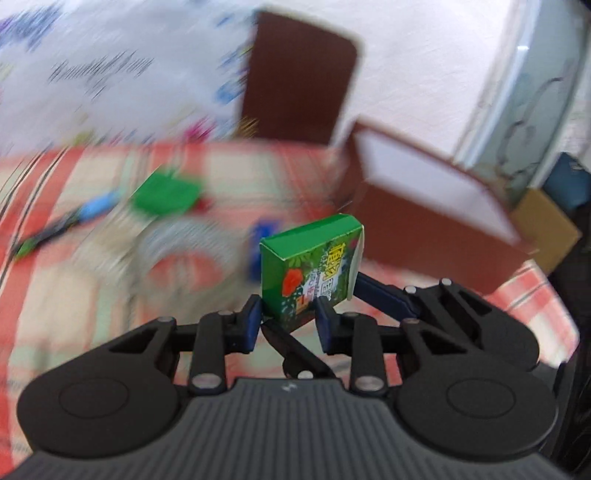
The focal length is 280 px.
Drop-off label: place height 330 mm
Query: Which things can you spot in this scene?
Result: I can see a black gripper, a small green printed box, a clear roll of tape, a pen-like item, a flat green object, an open brown box and a plaid tablecloth.
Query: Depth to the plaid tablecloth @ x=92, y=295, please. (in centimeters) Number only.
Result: 18.6
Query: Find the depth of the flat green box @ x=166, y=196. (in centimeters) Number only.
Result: 24.6
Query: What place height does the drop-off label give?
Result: 330 mm
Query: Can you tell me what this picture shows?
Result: A black gripper holds a small green printed box over a table with a plaid cloth, with a few blurry items and an open brown box behind it.
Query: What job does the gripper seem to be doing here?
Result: It seems to be picking up or moving a small printed box above a table.
